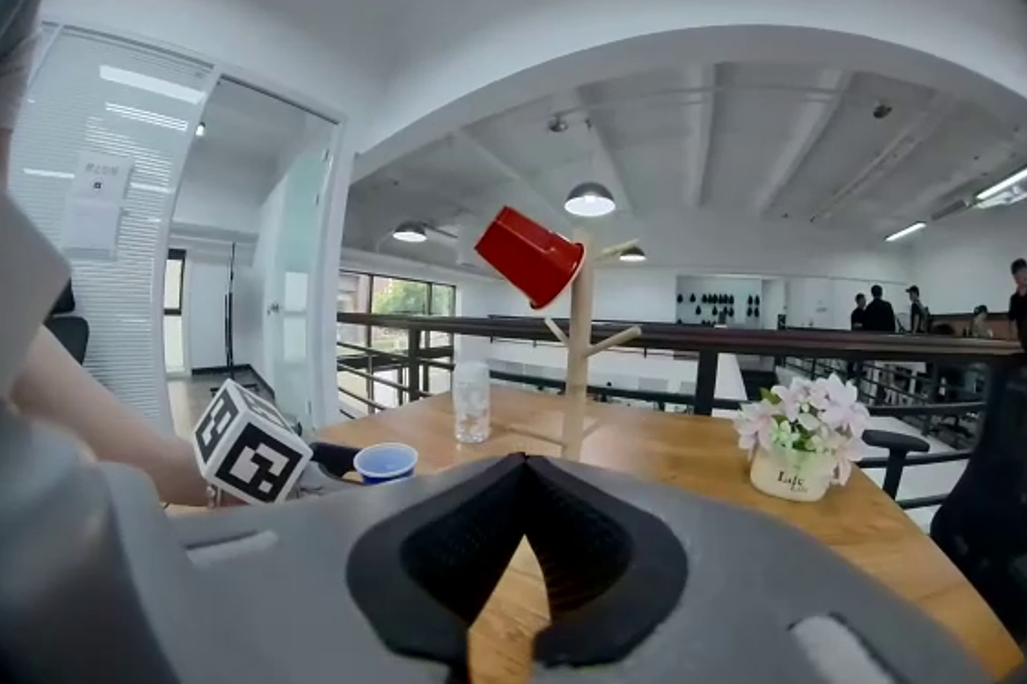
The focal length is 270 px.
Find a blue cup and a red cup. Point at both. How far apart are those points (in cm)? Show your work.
Blue cup: at (385, 463), depth ≈ 29.5 cm
Red cup: at (535, 258), depth ≈ 21.1 cm
Gap across the image ≈ 28.8 cm
Depth gap = 29.5 - 21.1 = 8.4 cm
Distance = √(gap across the image² + depth gap²) = √(28.8² + 8.4²) = 30.0 cm
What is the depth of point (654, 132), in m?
3.213
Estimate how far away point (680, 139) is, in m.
3.284
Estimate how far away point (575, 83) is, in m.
1.052
